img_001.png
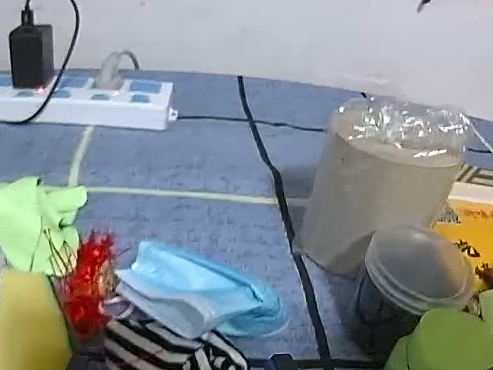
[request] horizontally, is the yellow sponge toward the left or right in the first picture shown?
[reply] left
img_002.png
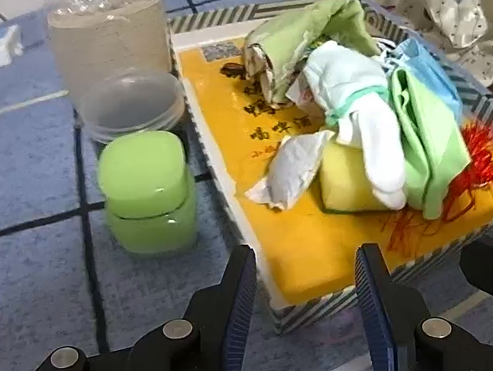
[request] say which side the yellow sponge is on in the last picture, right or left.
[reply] right
